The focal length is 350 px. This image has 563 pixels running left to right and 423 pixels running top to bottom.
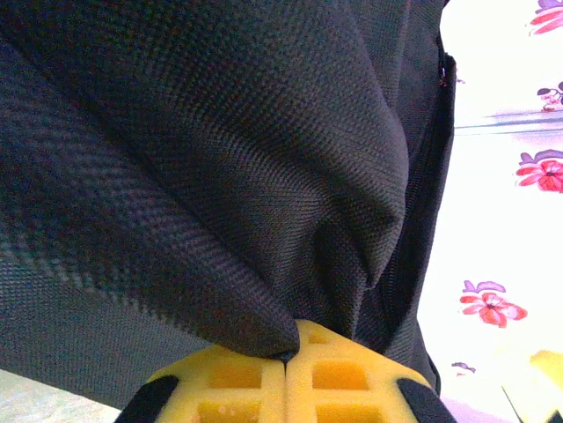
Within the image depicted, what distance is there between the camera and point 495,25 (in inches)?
18.11

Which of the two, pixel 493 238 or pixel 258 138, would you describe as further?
pixel 493 238

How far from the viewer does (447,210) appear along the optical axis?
2.429 ft

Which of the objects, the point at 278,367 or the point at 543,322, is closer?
the point at 278,367

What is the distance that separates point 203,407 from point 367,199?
0.052 m

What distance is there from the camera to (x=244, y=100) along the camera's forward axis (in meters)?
0.059

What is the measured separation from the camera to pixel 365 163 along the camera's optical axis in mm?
73

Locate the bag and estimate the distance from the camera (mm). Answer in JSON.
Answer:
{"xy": [221, 159], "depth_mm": 65}

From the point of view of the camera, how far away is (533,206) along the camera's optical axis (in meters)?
0.660

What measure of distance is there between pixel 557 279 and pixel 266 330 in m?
0.756

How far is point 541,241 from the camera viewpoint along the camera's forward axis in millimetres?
643

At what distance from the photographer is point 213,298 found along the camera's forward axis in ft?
0.192

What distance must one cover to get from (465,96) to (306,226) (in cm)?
69.1

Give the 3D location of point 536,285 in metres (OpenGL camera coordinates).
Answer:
(0.473, -0.137, -0.635)

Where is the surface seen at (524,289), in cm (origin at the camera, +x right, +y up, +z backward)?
(45.7, -14.7, -64.3)

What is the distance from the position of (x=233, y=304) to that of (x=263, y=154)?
2.8cm

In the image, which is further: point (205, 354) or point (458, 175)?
point (458, 175)

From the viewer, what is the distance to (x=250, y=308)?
0.063m
